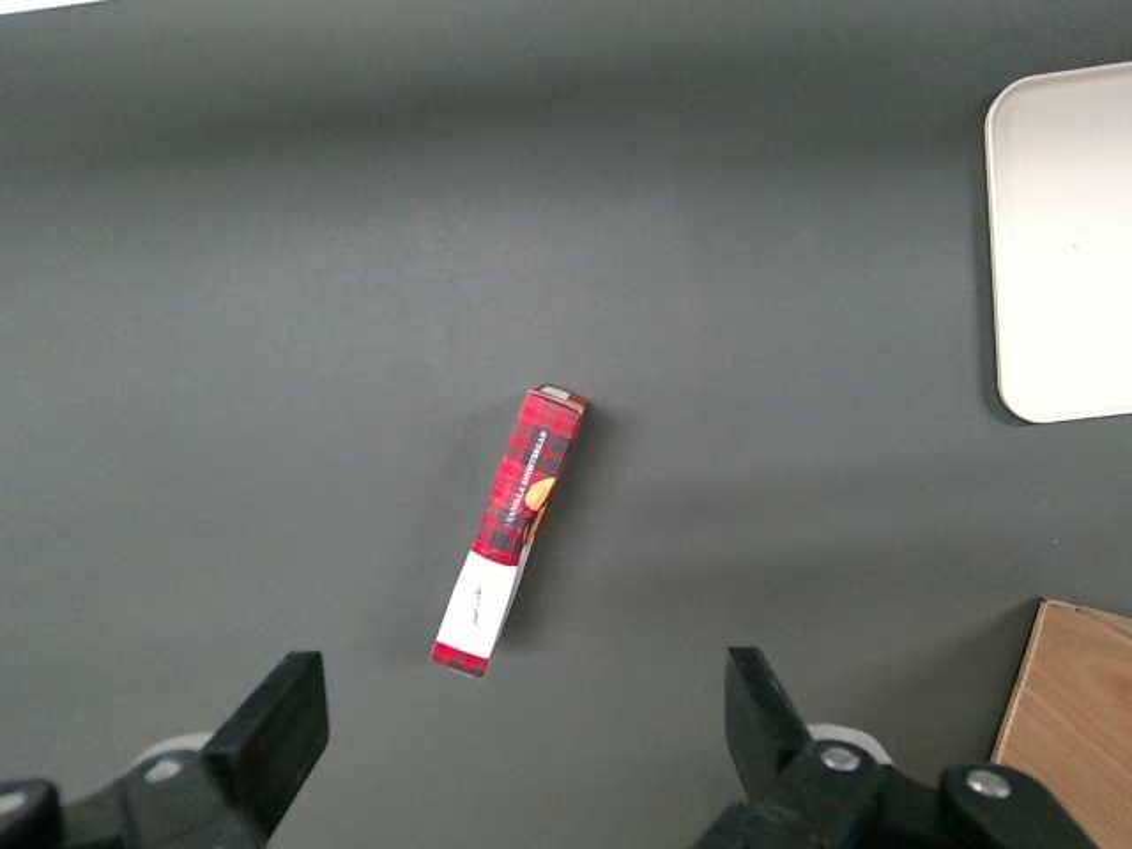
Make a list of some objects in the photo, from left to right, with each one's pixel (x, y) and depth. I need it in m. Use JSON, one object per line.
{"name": "red plaid box", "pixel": [549, 420], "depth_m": 0.475}
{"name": "white tray", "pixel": [1060, 144], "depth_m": 0.519}
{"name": "brown wooden block", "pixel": [1067, 724], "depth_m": 0.505}

